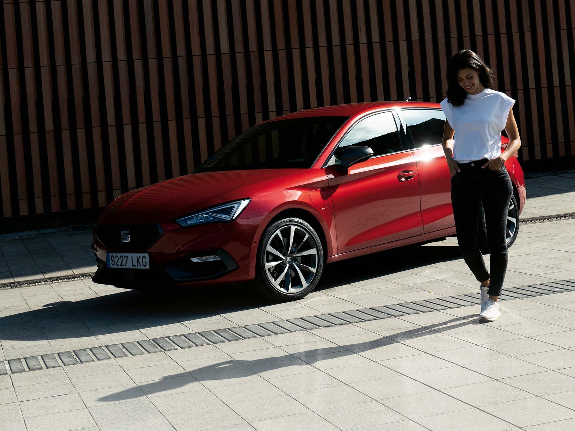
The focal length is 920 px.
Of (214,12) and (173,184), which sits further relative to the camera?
(214,12)

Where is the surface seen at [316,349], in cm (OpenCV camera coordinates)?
(18, 82, 559)

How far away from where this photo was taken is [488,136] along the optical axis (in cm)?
598

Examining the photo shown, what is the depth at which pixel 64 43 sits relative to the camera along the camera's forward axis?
45.8 feet

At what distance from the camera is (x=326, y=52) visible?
1517 cm

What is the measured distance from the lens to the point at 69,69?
13973 millimetres

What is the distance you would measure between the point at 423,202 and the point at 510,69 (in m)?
9.17

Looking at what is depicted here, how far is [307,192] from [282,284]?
0.76 m

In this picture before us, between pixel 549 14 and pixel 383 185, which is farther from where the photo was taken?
pixel 549 14

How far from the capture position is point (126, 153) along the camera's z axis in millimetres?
14179

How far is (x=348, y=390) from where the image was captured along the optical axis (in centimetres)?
467

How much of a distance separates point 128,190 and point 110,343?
27.6 feet

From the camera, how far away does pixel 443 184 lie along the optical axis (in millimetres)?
8075

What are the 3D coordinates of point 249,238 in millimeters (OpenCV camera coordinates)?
(-286, 177, 6928)

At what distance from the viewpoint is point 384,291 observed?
24.1 feet

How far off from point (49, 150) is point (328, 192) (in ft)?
24.9

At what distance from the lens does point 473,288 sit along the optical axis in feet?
23.6

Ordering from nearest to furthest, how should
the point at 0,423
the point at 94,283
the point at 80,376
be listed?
1. the point at 0,423
2. the point at 80,376
3. the point at 94,283

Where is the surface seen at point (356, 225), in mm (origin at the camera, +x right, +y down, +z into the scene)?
(567, 84, 7568)

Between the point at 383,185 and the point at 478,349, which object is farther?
the point at 383,185

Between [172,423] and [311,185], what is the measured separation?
3359 millimetres

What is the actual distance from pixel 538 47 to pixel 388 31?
2.89m

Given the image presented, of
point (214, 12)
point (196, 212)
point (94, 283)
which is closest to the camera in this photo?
point (196, 212)
